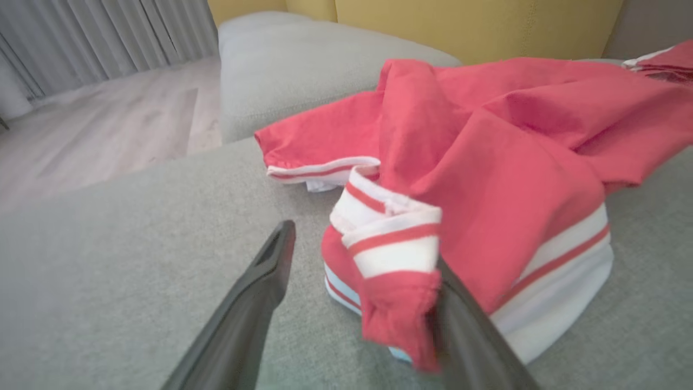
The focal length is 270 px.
Operator: Report the depth value at the striped cuff near (392,239).
A. 14 cm
B. 27 cm
C. 8 cm
Robot: C. 8 cm
Operator: Estimate the camera's range to the surface at (532,177).
A. 11 cm
B. 24 cm
C. 52 cm
D. 113 cm
Robot: A. 11 cm
Operator: Camera distance of the surface at (481,245)?
A. 1 cm
B. 10 cm
C. 3 cm
D. 5 cm
Robot: B. 10 cm
Operator: How much distance separates the camera from the surface at (639,245)?
A. 8 cm
B. 14 cm
C. 5 cm
Robot: B. 14 cm
Operator: I'd like the distance from the camera to the surface at (475,169).
A. 24 cm
B. 11 cm
C. 5 cm
D. 3 cm
Robot: B. 11 cm
Operator: Judging from the image, how far is the striped cuff near (392,239) from the surface at (475,169)?
A. 12 cm
B. 6 cm
Robot: B. 6 cm
Operator: How far from the surface at (481,245) is the surface at (391,329)?
A. 5 cm
B. 9 cm
Robot: A. 5 cm
Operator: Tell me how far into the scene the surface at (140,21) sits, measured from the camera.
A. 368 cm
B. 256 cm
Robot: B. 256 cm
